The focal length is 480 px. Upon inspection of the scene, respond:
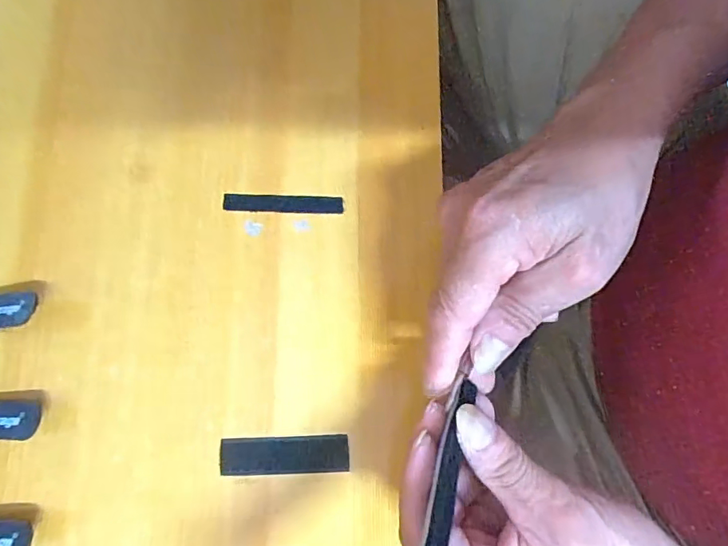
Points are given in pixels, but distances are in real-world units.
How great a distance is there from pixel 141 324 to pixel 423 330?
0.163 meters

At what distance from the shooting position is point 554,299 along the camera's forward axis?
0.202 m

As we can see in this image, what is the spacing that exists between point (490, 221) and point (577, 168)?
4.7 centimetres

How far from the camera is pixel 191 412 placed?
26.9cm

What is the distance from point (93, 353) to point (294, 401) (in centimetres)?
11.8

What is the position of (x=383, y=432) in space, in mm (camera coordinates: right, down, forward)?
(11, 88, 266)

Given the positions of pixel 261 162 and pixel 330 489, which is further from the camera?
pixel 261 162

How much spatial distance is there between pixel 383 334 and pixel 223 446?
0.108 meters

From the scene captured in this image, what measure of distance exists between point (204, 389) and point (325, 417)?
0.230 ft

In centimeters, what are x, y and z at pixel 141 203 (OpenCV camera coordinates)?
(-13.4, -4.2, 29.1)

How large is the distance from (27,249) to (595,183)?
308mm

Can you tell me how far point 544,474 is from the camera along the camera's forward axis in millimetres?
204

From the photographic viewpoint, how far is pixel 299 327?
281 millimetres

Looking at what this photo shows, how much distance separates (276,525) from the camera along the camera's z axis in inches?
10.15

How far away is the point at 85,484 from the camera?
0.264m

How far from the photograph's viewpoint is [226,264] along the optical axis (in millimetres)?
285

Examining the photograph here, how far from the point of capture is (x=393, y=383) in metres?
0.273

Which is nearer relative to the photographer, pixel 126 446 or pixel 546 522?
pixel 546 522

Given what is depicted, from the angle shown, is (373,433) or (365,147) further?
(365,147)

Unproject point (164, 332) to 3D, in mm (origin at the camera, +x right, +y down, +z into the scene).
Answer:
(-116, 34, 278)

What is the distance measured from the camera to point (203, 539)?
0.258 m
